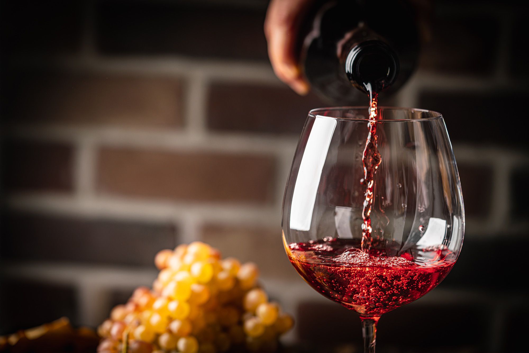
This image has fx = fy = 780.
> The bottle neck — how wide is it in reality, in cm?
3.1 cm.
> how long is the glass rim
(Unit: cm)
8.3 cm.
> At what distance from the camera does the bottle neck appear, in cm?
45.0 cm.
